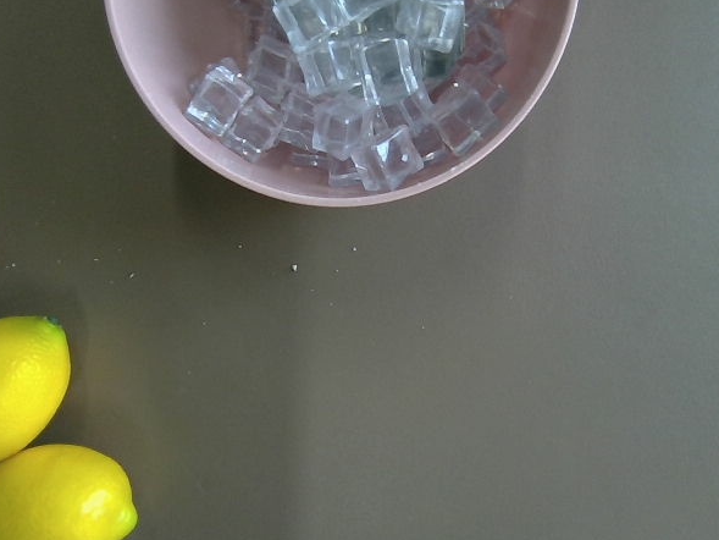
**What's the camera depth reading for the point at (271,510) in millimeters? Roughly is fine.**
Depth: 349mm.

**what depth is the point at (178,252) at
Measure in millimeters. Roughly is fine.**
Roughly 342mm from the viewpoint.

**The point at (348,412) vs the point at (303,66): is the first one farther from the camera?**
yes

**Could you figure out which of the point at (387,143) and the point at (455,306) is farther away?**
Probably the point at (455,306).

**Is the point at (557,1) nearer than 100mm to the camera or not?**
no

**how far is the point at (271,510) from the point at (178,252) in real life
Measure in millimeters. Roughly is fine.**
roughly 168mm

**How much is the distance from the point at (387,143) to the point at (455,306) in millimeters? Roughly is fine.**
Just about 123mm.

